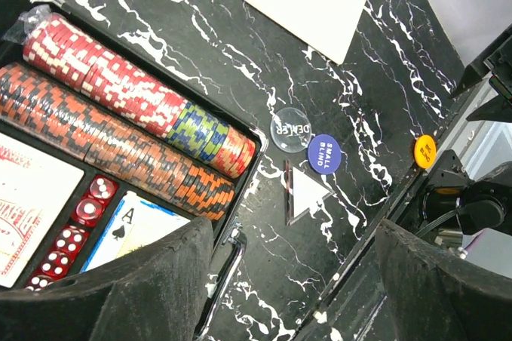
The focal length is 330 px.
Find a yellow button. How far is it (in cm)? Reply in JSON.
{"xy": [424, 152], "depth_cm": 47.8}
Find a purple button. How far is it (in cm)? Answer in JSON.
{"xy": [324, 152], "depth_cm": 38.5}
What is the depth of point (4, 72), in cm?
20.7
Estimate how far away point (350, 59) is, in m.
0.42
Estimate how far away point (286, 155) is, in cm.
36.3
